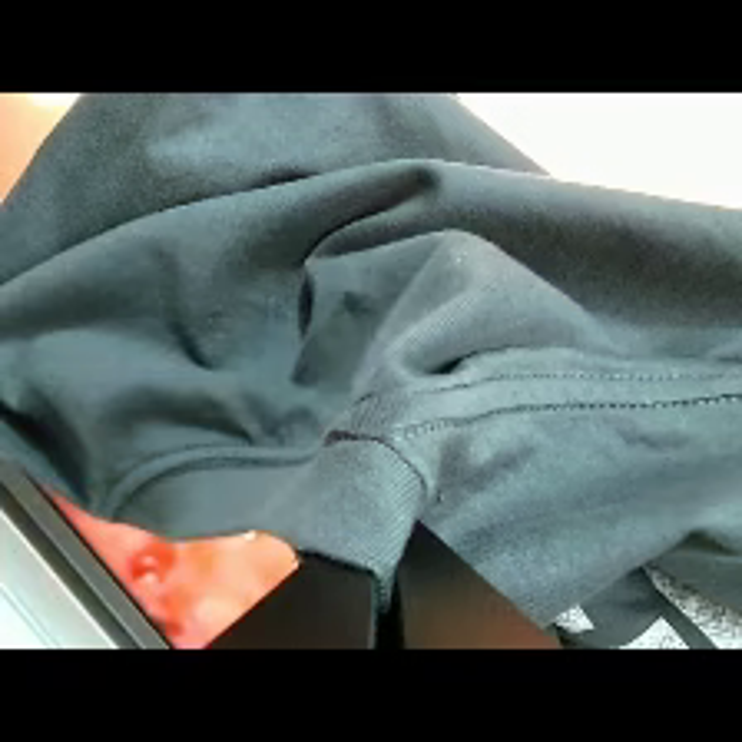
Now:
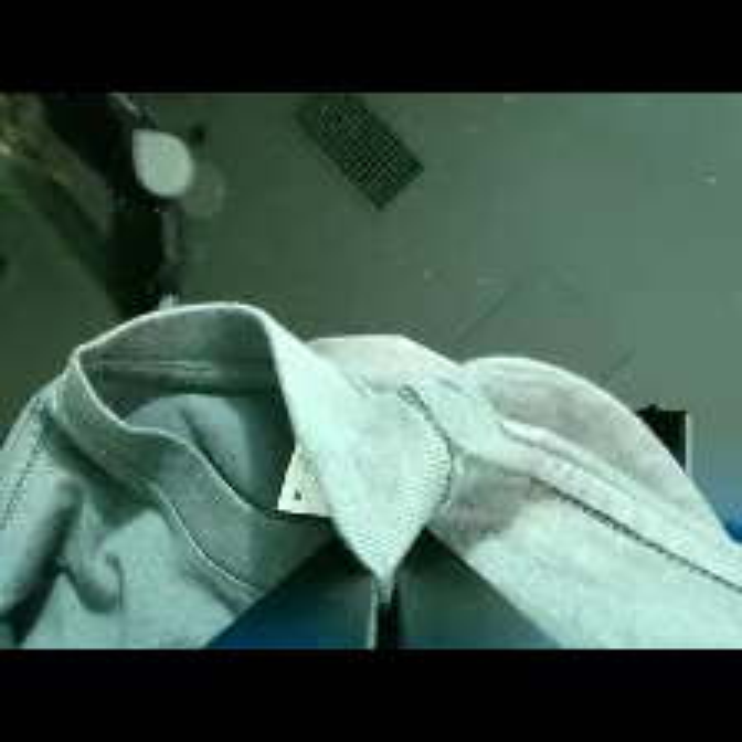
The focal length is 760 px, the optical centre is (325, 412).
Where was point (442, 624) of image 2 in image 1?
on the gripper
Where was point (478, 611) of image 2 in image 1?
on the gripper
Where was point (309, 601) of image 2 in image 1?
on the gripper
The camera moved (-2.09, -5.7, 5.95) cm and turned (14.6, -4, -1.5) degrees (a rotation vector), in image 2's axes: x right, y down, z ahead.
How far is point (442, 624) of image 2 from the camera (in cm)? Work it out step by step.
Match in image 1: it moves with the camera, so can't triangulate
Estimated depth ≈ 11.0 cm
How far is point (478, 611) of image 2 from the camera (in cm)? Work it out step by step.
Match in image 1: it moves with the camera, so can't triangulate
Estimated depth ≈ 11.4 cm
